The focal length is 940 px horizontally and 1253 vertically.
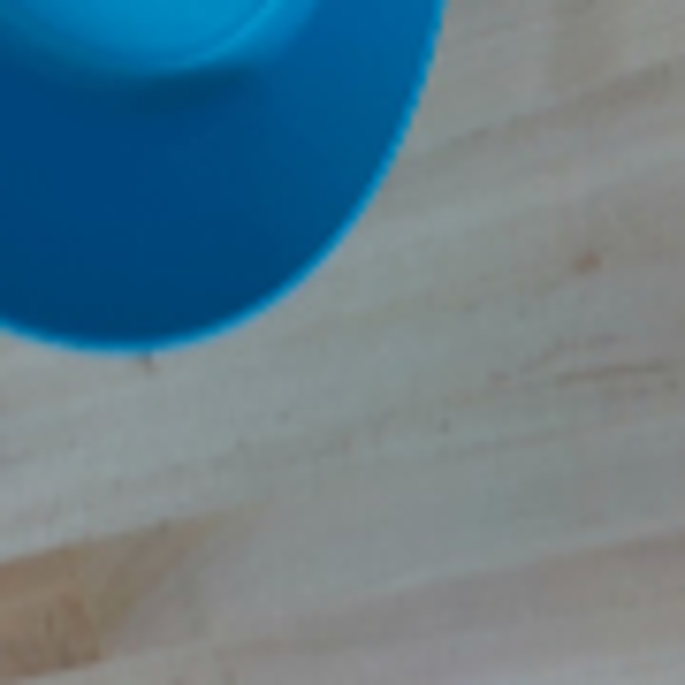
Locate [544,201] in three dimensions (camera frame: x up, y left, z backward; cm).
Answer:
(2.4, -4.7, -21.7)

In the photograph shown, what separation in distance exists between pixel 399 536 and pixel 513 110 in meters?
0.10

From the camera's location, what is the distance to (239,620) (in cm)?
27.0

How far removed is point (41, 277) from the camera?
177 millimetres

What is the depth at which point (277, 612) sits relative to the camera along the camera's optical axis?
269 mm

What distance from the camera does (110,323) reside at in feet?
0.58

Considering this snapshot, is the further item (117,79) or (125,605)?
(125,605)

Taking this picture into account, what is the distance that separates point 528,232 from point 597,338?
30mm

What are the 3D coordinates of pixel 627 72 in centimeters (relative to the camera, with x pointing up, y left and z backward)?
(4.4, -6.2, -20.4)

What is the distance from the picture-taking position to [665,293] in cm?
22.7

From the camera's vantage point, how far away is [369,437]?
0.800 ft

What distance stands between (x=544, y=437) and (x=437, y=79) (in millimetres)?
81

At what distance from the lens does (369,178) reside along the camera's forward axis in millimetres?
170

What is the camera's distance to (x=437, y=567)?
263mm

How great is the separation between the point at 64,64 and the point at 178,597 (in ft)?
0.39

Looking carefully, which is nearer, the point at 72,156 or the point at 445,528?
the point at 72,156
